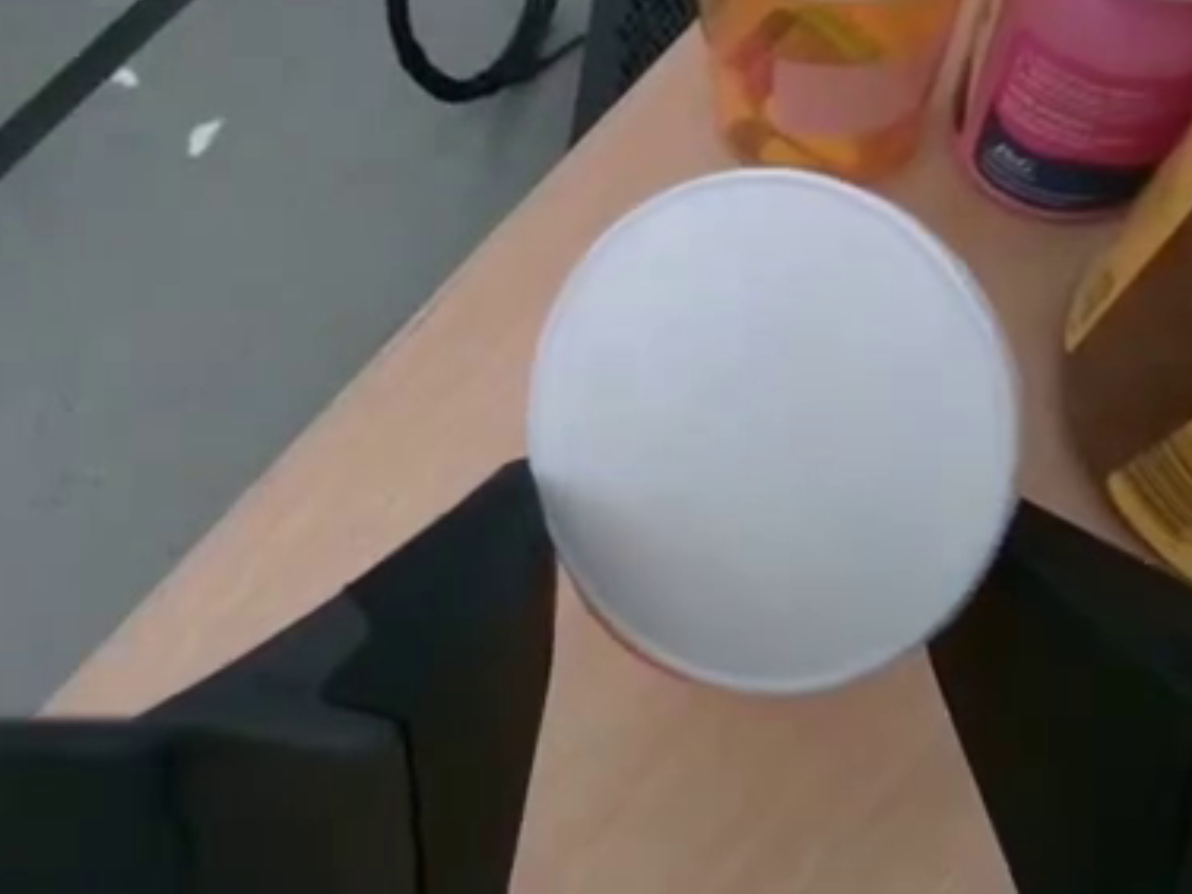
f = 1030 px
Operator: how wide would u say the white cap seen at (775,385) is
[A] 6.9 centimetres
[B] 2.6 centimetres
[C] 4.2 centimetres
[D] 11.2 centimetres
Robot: C
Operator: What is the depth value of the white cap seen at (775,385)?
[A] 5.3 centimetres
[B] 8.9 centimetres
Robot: B
